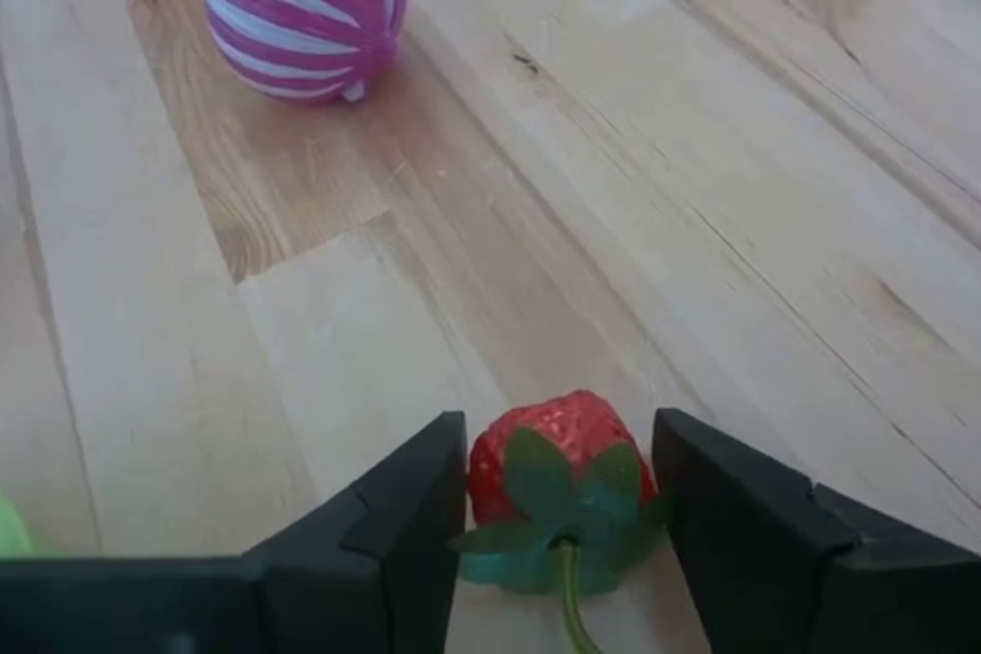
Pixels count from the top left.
### A caption banner slides in from one edge of the photo. From which edge, bottom or top, must it come to cover the green leafy cap at pixel (553, 476) before the purple-and-white striped ball-shaped toy?
1: top
2: bottom
2

### Which would be the incorrect pick if the instruction was 'take the one on the left in this view', the green leafy cap at pixel (553, 476) or the purple-and-white striped ball-shaped toy?
1: the green leafy cap
2: the purple-and-white striped ball-shaped toy
1

### Which half of a non-mirrored copy of this photo contains the purple-and-white striped ball-shaped toy, left or right?
1: right
2: left
2

### Would a line sliding down from the top of the photo reach the purple-and-white striped ball-shaped toy before the green leafy cap at pixel (553, 476)?
1: yes
2: no
1

